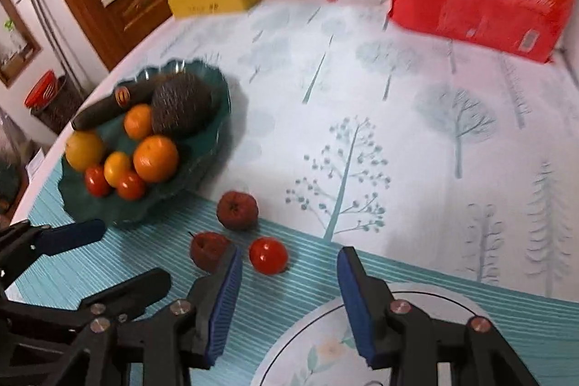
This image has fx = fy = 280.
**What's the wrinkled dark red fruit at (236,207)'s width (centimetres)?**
3.2 cm

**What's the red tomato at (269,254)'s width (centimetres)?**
2.7 cm

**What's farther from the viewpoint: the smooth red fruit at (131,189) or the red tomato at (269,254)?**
The smooth red fruit

